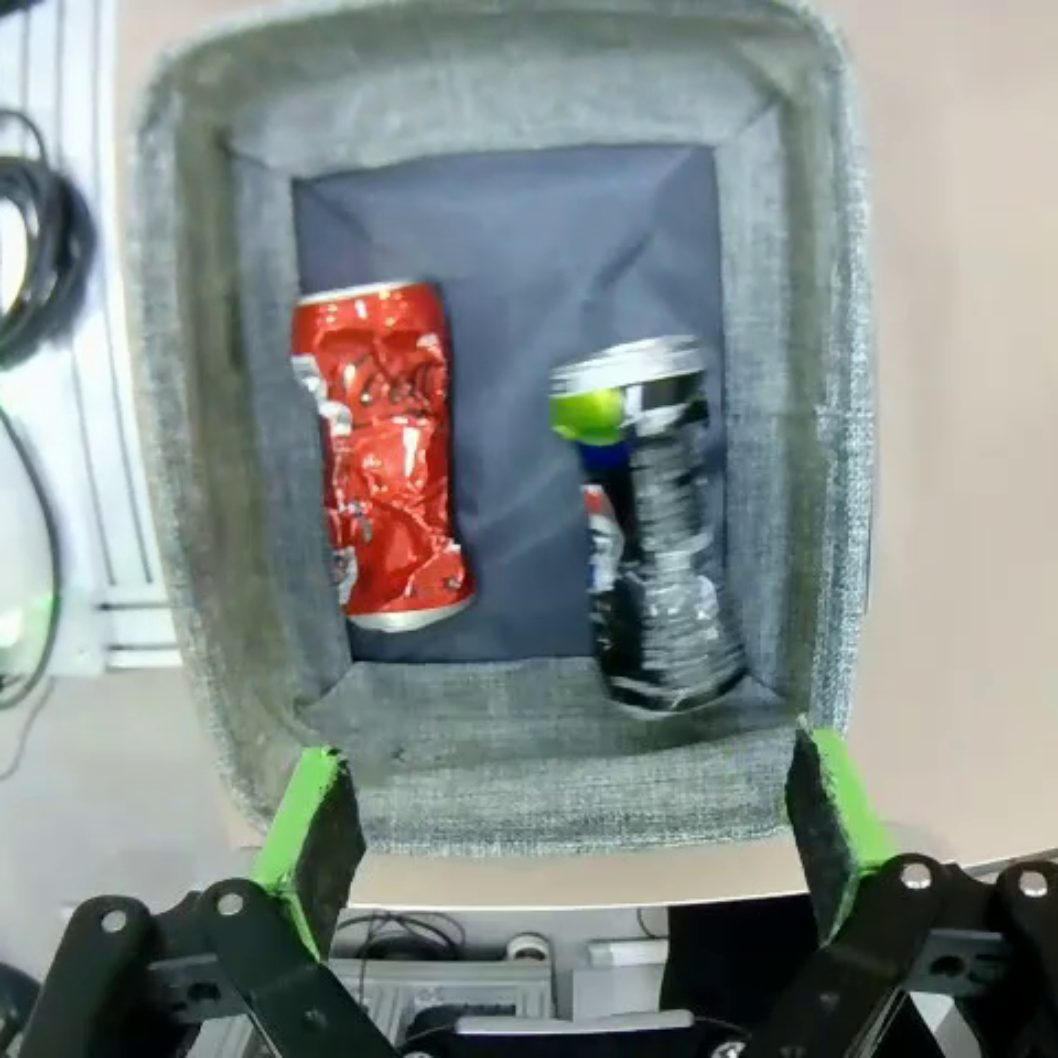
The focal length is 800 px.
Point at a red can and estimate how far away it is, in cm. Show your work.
Location: (369, 342)
Endpoints: (364, 287), (398, 631)
Span in the image = sqrt((398 - 364)**2 + (631 - 287)**2) = 346 px
True span ~ 12.4 cm
Distance from the camera = focal length * true span / span in the image = 800 * 12.4 / 346 = 28.7 cm
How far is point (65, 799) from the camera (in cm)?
137.1
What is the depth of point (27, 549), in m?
0.440
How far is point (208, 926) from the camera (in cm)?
9.0
